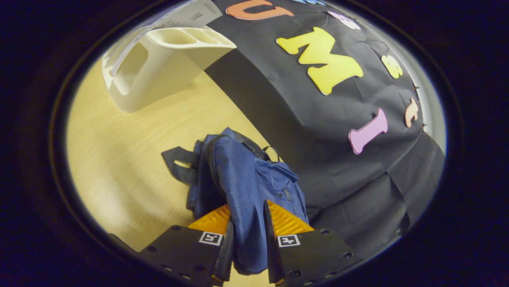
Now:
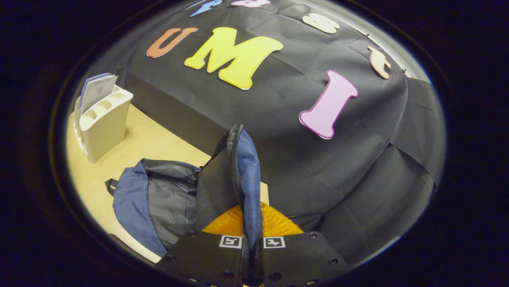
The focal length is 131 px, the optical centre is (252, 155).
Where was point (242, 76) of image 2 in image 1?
[327, 82]
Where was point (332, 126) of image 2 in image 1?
[363, 146]
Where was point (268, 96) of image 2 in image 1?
[337, 108]
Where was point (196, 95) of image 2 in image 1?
[280, 76]
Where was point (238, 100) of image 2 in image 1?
[316, 100]
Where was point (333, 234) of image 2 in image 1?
[327, 227]
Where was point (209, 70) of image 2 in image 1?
[301, 61]
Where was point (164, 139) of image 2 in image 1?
[225, 102]
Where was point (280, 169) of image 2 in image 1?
[314, 163]
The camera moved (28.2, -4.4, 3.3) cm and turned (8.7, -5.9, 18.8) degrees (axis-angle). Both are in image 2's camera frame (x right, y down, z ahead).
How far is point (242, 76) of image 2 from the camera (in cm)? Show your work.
Same point in image 1: (327, 82)
Lens distortion: too large to triangulate
Depth by eye ≈ 41.2 cm
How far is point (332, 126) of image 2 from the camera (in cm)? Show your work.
Same point in image 1: (363, 146)
Lens distortion: too large to triangulate
Depth by eye ≈ 42.5 cm
